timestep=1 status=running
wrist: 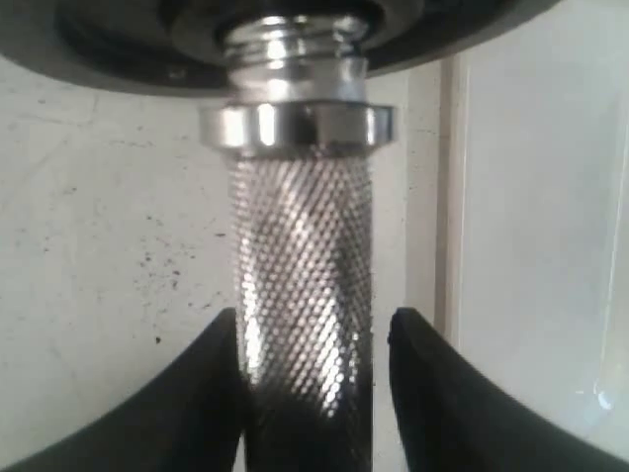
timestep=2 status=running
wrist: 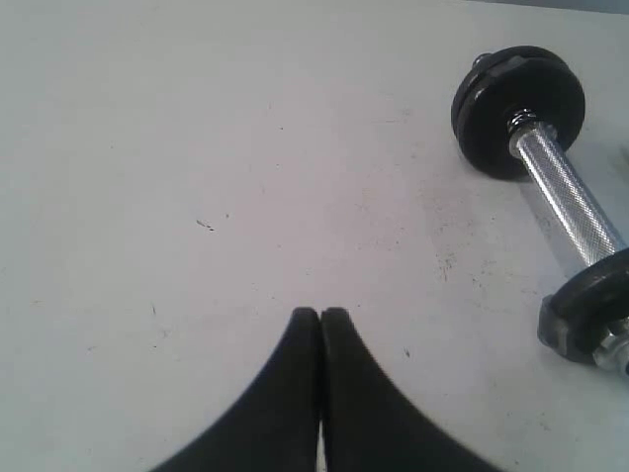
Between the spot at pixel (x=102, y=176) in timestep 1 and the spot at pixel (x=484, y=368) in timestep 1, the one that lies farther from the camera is the spot at pixel (x=484, y=368) in timestep 1.
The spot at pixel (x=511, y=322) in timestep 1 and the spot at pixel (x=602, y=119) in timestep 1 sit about 12.7 centimeters from each other.
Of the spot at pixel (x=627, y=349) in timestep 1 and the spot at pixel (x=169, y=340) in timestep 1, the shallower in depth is the spot at pixel (x=169, y=340) in timestep 1.
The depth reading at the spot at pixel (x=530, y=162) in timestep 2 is 32.9 centimeters.
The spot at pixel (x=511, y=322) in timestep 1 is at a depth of 23.2 centimeters.
